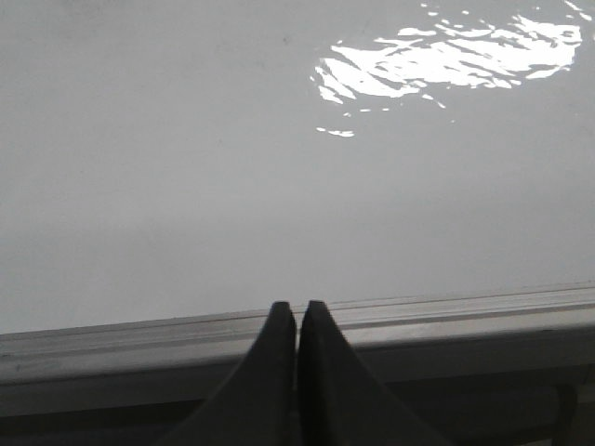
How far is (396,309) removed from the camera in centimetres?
18.7

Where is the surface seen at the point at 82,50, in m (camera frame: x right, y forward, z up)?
(-0.098, 0.211, 0.070)

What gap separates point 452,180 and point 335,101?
0.204 ft

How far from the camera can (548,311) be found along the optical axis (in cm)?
18.6

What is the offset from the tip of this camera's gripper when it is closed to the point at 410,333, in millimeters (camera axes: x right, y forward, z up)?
(45, 67, -18)

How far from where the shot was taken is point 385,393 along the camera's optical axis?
7.5 centimetres

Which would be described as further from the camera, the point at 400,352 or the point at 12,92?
the point at 12,92

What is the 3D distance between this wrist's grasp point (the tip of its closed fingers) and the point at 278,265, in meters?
0.08

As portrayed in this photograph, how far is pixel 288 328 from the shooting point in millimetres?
96

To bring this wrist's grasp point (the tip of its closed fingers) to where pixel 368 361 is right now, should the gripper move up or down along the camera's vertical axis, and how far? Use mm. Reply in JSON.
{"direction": "down", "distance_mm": 27}

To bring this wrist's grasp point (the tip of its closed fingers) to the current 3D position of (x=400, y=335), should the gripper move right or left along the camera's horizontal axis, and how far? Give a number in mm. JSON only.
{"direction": "right", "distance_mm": 41}

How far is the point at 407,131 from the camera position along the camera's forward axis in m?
0.20

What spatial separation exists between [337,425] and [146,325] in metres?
0.14

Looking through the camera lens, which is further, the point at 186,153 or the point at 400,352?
the point at 186,153

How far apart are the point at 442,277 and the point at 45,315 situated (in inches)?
6.43

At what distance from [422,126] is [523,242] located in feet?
0.21

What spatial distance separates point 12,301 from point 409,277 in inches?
6.44

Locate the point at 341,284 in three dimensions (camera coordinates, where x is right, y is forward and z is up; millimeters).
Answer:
(18, 189, -33)

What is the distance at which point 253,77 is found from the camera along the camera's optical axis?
0.21 m

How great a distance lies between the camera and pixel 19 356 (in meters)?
0.17

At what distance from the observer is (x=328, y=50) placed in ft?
0.69

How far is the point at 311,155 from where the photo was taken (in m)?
0.20

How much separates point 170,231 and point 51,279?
0.169ft

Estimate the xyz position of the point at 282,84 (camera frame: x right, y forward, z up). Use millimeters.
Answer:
(-7, 208, 55)
